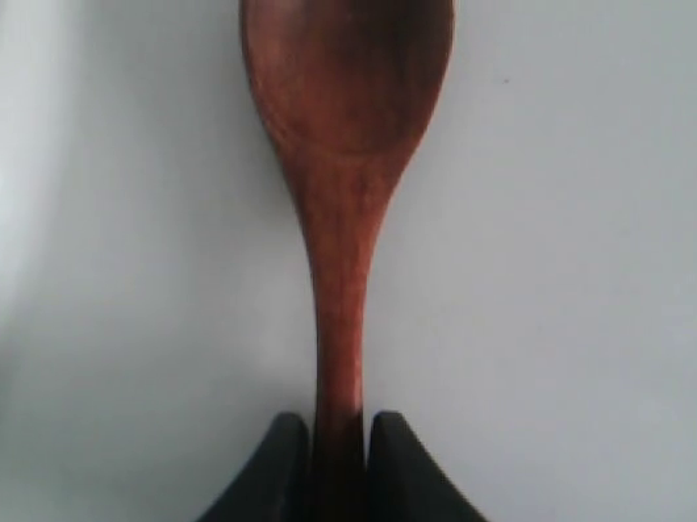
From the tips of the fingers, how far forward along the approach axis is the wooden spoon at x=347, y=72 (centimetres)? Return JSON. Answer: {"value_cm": 1.6}
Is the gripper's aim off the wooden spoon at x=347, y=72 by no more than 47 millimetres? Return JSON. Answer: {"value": false}
